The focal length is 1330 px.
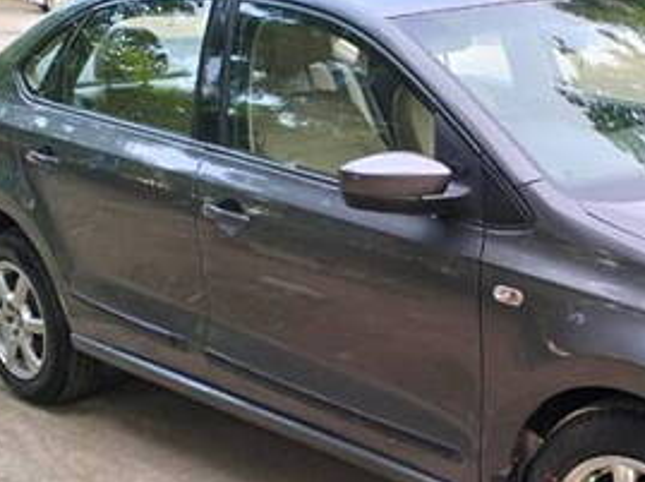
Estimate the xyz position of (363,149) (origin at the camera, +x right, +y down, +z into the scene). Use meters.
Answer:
(0.12, -0.25, 3.76)

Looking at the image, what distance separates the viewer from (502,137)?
341cm

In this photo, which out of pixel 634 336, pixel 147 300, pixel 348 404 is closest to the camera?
pixel 634 336

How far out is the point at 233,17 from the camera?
4.22 meters

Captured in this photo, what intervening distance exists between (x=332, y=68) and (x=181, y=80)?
686 mm

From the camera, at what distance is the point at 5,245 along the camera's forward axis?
5.19 m

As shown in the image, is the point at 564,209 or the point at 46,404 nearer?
the point at 564,209

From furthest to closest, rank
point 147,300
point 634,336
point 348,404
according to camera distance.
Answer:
point 147,300 > point 348,404 > point 634,336

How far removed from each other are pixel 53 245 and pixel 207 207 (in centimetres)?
94

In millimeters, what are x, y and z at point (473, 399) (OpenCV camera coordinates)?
(385, 405, 3389)

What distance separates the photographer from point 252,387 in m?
4.11

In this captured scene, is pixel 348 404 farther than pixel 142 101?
No

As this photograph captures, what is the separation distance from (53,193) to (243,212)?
107 centimetres

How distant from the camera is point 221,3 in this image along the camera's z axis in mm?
4283

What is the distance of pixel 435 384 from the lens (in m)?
3.49

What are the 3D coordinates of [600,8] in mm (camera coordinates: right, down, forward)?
(890, -748, 4238)

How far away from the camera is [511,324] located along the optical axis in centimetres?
323

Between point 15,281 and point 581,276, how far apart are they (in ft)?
8.92

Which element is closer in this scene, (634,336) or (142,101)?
(634,336)

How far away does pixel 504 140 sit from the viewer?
11.2ft

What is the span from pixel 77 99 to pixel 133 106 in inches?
14.1

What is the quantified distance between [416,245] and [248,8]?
1127mm

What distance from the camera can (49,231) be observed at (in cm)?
485
